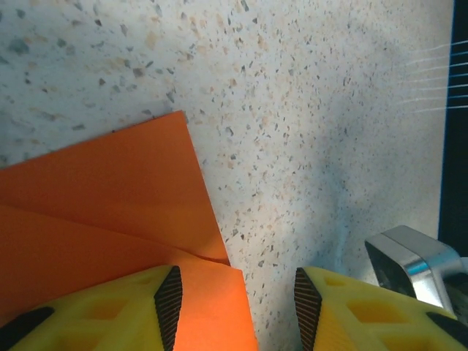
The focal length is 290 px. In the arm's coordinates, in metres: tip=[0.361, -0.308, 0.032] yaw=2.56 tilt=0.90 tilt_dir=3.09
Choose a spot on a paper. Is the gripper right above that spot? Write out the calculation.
Paper: at (110, 212)
Going straight down, the gripper lands at: (200, 264)
Offset right in the image ≈ -0.033 m
Offset up in the image ≈ 0.024 m
Image right, in the arm's axes = (cos(yaw), sin(yaw)) = (cos(2.56), sin(2.56)) = (-0.836, 0.549)
Image up, in the arm's axes = (-sin(yaw), cos(yaw)) = (-0.549, -0.836)
Move = offset right · image right + offset up · image up = -0.033 · (-0.836, 0.549) + 0.024 · (-0.549, -0.836) = (0.014, -0.038) m
New position = tip + move = (0.361, -0.308) + (0.014, -0.038) = (0.375, -0.346) m
Length of the move = √(0.014² + (-0.038)²) = 0.040 m
Lined up (within 0.02 m)? 0.040 ≥ 0.02, so no
